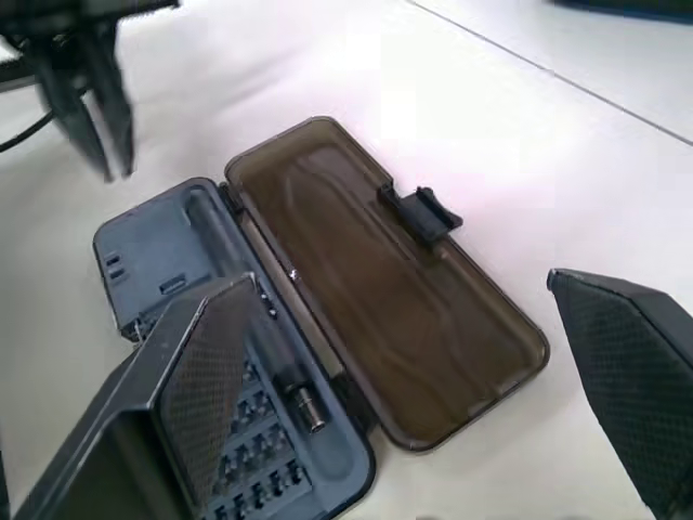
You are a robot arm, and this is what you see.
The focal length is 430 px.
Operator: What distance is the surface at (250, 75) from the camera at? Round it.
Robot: 14in.
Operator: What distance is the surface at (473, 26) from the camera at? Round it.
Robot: 13in.
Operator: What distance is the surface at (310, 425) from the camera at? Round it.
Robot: 7in.
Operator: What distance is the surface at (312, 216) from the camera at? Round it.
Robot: 10in.
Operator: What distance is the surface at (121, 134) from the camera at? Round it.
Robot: 8in.
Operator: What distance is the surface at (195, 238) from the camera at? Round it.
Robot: 10in.
